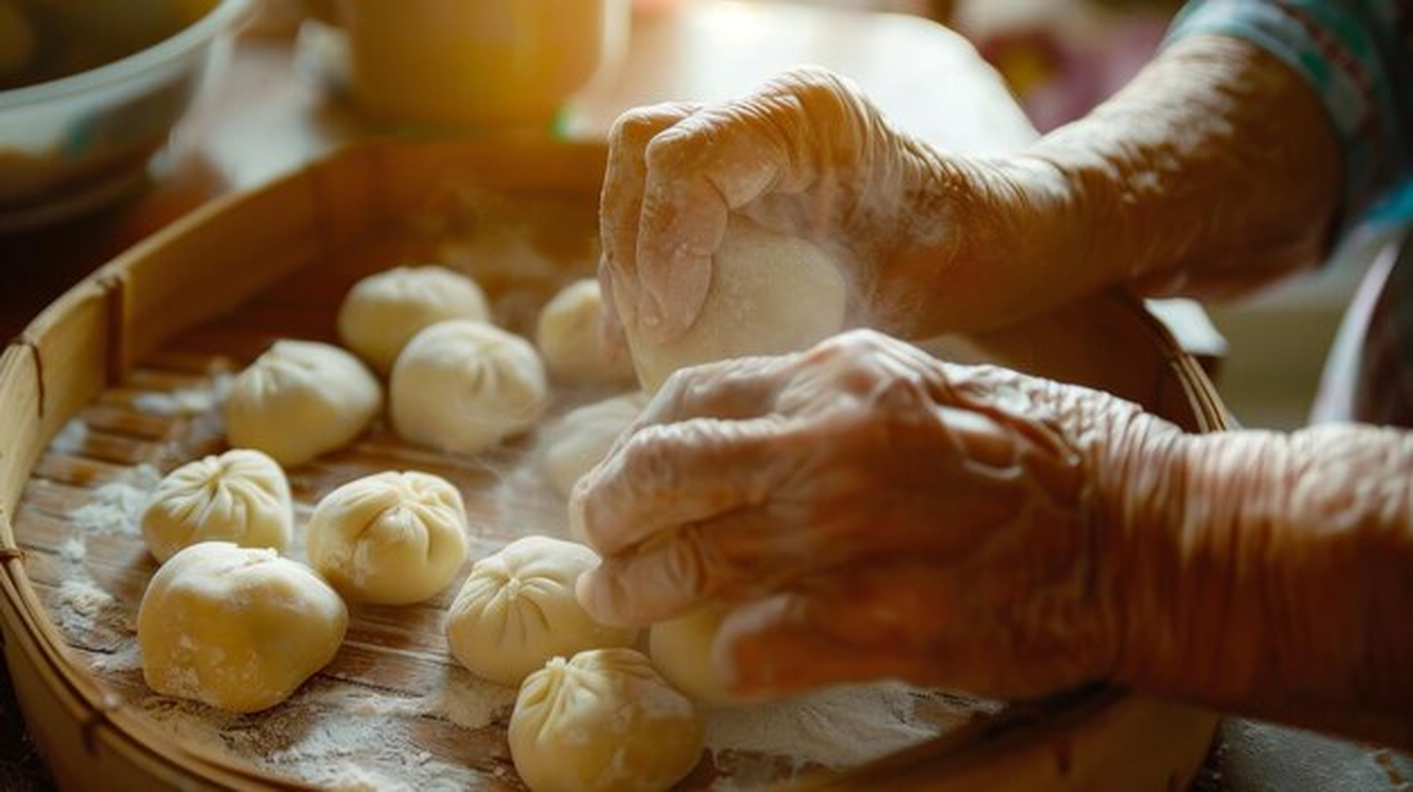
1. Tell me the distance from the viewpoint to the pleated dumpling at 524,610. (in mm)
475 mm.
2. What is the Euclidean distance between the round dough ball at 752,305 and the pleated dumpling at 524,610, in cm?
Straight line: 9.3 cm.
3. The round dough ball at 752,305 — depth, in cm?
Around 50.1 cm.
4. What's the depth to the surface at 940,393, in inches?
The camera is 16.7 in from the surface at 940,393.
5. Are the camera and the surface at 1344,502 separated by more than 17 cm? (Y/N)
Y
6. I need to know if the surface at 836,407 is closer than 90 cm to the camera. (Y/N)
Y
